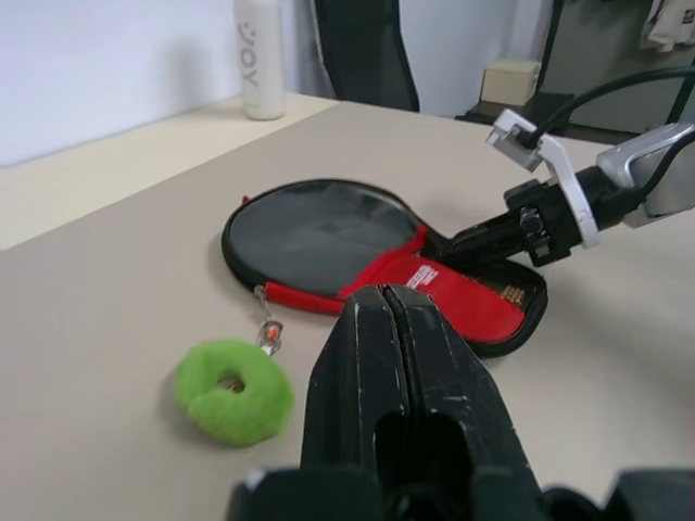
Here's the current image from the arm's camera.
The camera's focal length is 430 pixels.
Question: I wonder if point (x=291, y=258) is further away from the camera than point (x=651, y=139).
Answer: Yes

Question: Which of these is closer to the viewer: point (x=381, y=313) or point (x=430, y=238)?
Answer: Point (x=381, y=313)

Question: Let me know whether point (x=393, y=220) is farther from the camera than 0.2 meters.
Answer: Yes

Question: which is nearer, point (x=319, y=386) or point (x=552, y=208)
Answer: Point (x=319, y=386)

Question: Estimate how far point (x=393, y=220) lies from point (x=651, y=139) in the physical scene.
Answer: 0.21 meters

